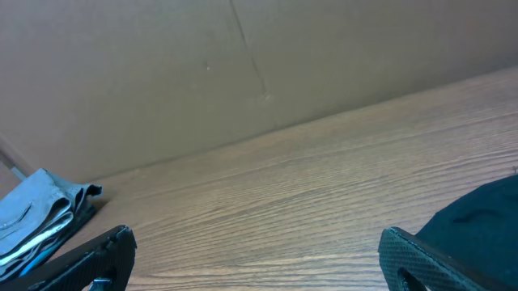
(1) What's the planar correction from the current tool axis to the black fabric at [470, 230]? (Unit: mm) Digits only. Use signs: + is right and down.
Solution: [205, 108]
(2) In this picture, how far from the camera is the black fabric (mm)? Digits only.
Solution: 249
